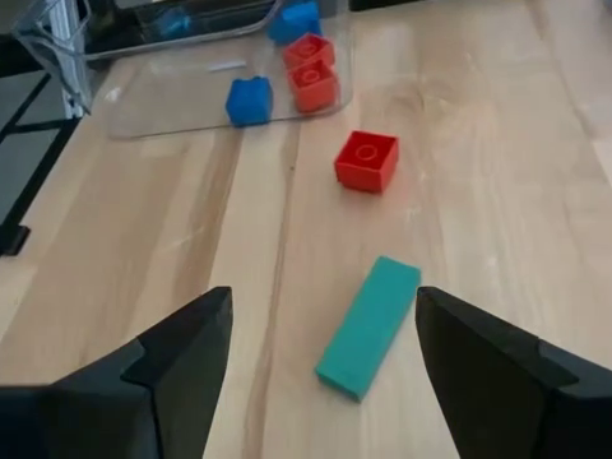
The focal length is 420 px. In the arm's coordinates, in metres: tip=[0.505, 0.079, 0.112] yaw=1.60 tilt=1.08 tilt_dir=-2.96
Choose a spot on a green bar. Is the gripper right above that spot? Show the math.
Green bar: pixel (371, 324)
Going straight down, the gripper lands at: (372, 421)
Offset right in the picture ≈ 0.007 m
Offset up in the picture ≈ 0.041 m
Picture right, in the arm's axes = (cos(yaw), sin(yaw)) = (cos(1.60), sin(1.60)) = (-0.029, 1.000)
Picture up, in the arm's axes = (-sin(yaw), cos(yaw)) = (-1.000, -0.029)
Move = offset right · picture right + offset up · picture up = 0.007 · (-0.029, 1.000) + 0.041 · (-1.000, -0.029) = (-0.041, 0.006) m
Target = tip + move = (0.505, 0.079) + (-0.041, 0.006) = (0.464, 0.085) m
Distance to move = √((-0.041)² + 0.006²) = 0.041 m
Lined up (within 0.02 m)? 0.041 ≥ 0.02, so no
